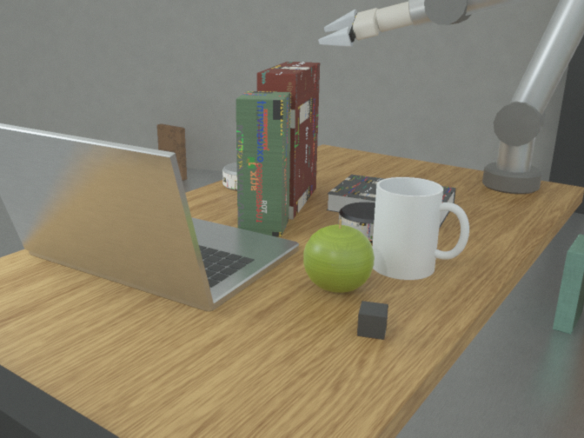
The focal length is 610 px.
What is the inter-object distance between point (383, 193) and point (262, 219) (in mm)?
208

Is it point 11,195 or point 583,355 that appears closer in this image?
point 11,195

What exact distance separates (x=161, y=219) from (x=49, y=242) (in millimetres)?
225

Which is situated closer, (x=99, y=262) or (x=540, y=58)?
(x=99, y=262)

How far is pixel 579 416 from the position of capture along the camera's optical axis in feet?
5.509

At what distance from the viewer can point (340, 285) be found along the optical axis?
68.9 cm

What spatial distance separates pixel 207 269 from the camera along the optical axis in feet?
2.435

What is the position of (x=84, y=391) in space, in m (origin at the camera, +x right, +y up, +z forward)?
(-0.184, -0.153, 0.532)

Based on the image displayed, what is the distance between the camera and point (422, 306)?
69.3 cm

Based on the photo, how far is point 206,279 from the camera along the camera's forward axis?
647 mm

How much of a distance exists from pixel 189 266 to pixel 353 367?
199 mm

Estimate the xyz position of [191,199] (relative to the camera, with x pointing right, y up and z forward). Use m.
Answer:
(-0.172, 0.034, 1.036)

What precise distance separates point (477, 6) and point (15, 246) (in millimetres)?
2320

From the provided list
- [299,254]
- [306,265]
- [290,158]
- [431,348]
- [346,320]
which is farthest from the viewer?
[290,158]

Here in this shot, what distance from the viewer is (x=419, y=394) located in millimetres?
559

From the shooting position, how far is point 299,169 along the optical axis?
0.955 metres

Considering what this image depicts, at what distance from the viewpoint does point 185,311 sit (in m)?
0.670
